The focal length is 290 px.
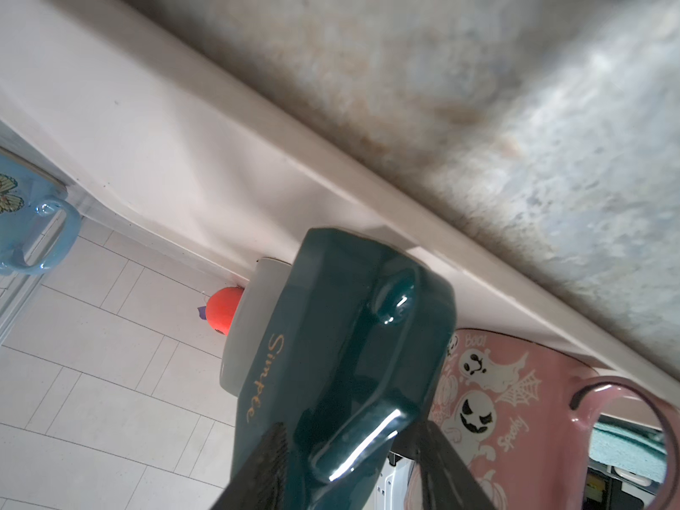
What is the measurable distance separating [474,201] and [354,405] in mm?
70

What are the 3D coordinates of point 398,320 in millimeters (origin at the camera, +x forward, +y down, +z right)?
(94, 21, 19)

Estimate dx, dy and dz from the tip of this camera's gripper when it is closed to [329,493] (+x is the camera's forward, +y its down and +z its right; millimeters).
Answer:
(7, 23, -6)

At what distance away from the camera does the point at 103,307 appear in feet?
2.247

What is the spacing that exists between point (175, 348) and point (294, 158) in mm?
790

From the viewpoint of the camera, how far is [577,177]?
61 millimetres

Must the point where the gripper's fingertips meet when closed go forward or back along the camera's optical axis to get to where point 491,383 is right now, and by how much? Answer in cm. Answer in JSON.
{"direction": "forward", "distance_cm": 6.3}

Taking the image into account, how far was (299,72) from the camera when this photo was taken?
0.227 ft

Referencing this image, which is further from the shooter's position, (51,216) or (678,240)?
(51,216)

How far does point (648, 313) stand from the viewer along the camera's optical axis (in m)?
0.091

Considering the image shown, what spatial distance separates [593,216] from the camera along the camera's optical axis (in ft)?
0.222

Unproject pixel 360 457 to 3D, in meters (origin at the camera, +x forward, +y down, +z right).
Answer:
(0.089, 0.062, 0.007)

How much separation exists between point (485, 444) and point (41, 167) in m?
0.474

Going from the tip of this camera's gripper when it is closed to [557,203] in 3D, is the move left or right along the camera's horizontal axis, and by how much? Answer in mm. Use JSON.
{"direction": "right", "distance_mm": 51}

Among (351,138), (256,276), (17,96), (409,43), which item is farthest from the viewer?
(256,276)

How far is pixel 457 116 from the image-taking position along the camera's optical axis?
2.43 inches

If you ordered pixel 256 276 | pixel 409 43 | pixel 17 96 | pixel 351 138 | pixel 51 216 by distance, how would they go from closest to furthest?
pixel 409 43
pixel 351 138
pixel 17 96
pixel 256 276
pixel 51 216

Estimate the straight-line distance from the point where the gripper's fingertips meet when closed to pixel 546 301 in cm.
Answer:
8.0

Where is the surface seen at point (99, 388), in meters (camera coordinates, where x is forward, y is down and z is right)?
(0.657, 0.285, -0.547)

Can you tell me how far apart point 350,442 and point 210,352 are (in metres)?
0.748

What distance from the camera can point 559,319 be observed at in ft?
0.307

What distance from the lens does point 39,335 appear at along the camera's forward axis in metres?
0.642

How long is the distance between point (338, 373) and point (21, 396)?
0.884 meters

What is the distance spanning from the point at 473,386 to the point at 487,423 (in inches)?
0.72

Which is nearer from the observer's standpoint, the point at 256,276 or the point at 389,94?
the point at 389,94

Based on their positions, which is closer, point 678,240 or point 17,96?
point 678,240

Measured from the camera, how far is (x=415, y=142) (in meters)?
0.072
